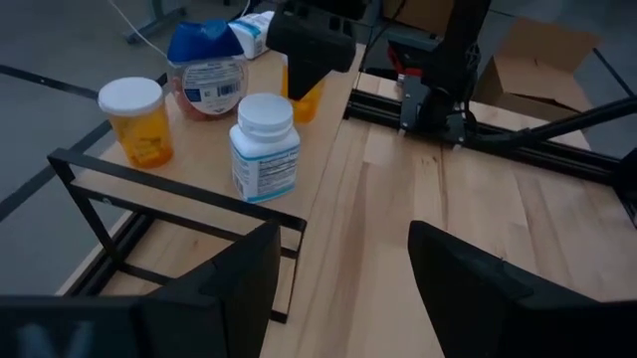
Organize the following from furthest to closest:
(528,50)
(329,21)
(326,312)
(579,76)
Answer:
(579,76) > (528,50) > (326,312) > (329,21)

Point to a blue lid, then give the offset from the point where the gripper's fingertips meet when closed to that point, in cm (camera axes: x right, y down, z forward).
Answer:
(204,42), offset (-11.4, -14.4, 17.7)

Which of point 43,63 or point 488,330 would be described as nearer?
point 488,330

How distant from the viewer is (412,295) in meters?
0.400

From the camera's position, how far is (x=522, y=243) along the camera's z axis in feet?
1.589

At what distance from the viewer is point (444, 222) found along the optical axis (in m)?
0.490

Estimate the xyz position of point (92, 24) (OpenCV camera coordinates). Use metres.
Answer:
(-1.734, -1.198, 2.418)

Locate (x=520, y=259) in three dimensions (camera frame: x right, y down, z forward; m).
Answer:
(0.289, 0.112, 0.463)

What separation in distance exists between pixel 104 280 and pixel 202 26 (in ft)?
0.950

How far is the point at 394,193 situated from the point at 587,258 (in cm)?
30.5

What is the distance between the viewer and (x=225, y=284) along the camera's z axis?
0.063 m

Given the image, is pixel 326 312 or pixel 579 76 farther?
pixel 579 76

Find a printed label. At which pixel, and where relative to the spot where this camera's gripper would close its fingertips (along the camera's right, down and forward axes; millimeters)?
(272, 173), offset (-48, -26, 145)

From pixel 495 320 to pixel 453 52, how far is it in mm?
537

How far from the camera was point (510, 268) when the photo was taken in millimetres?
72

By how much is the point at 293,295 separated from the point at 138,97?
26.1 centimetres

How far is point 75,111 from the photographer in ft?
5.752

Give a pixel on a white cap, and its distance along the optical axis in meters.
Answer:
(131, 94), 0.247 meters

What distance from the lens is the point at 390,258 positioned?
1.419 feet

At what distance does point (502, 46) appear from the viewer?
7.536 feet
